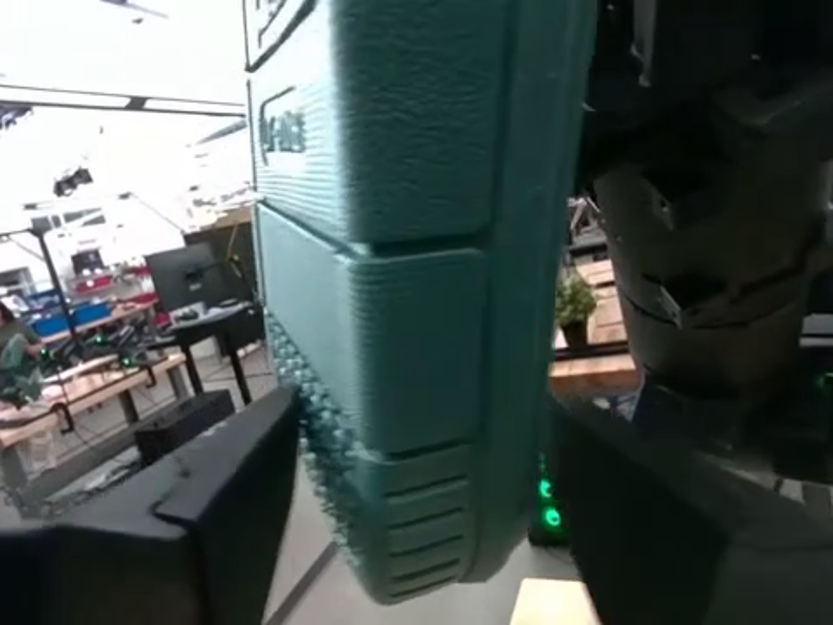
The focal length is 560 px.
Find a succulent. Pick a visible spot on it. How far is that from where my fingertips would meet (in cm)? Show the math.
Where the fingertips would meet: pixel (430, 415), depth ≈ 11.0 cm
Succulent: pixel (577, 302), depth ≈ 166.0 cm
Forward = object depth - fingertip depth = 166.0 - 11.0 = 155.0 cm
Right of the fingertips ≈ 57.7 cm
Down from the fingertips ≈ -6.2 cm
Straight-line distance = √(forward² + right² + down²) = √(155.0² + 57.7² + (-6.2)²) = 165.5 cm
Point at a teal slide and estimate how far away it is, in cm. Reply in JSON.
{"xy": [415, 94], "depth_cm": 6.4}
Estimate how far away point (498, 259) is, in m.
0.073
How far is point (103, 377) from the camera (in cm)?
340.2
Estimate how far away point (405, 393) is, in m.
0.078
